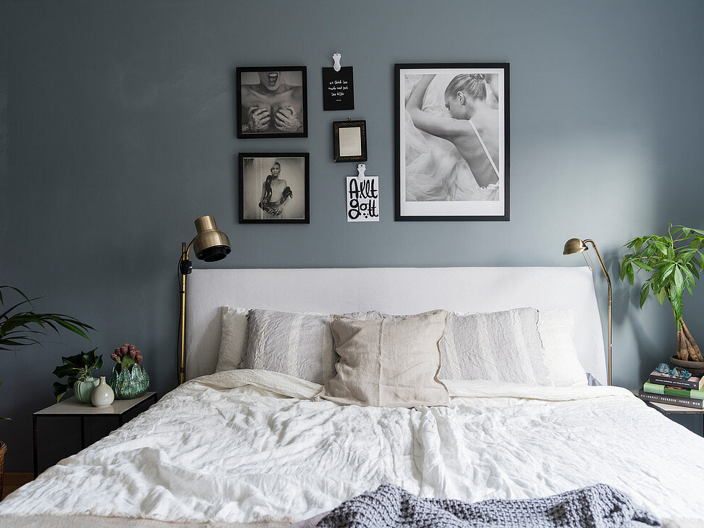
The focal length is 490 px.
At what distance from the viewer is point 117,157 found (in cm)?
280

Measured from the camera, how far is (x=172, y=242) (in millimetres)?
2791

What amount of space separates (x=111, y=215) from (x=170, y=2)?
4.06ft

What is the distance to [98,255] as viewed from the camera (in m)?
2.80

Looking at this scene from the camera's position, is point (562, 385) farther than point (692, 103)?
No

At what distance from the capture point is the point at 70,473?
4.45 feet

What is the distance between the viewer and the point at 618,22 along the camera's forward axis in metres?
2.66

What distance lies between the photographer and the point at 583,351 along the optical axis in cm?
257

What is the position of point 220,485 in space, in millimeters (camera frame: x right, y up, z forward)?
(-323, -545, 1215)

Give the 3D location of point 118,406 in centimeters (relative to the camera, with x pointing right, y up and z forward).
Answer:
(-112, -69, 240)

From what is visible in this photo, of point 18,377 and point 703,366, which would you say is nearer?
point 703,366

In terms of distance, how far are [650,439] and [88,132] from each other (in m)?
3.05

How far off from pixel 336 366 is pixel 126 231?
1.48 metres

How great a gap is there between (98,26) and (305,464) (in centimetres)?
267

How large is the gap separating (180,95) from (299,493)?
7.65 ft

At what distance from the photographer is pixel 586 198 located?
2688 mm

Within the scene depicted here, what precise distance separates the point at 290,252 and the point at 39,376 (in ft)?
5.18

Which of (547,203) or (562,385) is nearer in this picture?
(562,385)

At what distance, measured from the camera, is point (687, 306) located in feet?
8.73

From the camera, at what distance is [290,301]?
105 inches

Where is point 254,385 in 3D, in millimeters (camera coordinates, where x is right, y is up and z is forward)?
(-435, -544, 2200)
